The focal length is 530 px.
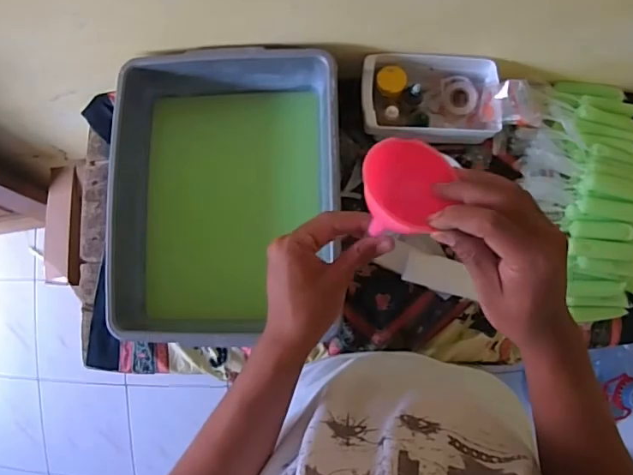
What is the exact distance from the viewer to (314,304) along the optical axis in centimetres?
43.3

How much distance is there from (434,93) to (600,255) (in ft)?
1.19

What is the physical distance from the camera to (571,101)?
783mm

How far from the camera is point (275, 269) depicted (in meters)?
0.44

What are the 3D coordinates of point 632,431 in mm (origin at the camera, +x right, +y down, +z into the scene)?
(850, 532, 1174)

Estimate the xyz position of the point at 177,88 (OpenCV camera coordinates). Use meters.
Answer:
(-0.216, -0.227, 0.769)

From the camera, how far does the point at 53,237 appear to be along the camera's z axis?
1.18 metres

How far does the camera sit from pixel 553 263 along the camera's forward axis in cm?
35.2

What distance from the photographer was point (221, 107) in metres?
0.84

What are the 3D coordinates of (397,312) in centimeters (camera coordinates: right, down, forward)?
(12.1, 11.2, 77.6)

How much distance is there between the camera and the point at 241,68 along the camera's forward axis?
0.72m

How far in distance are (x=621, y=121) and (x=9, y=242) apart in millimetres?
1690

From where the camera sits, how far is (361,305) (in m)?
0.78

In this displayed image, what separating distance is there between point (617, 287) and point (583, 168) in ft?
0.65

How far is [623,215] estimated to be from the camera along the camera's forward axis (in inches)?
27.64
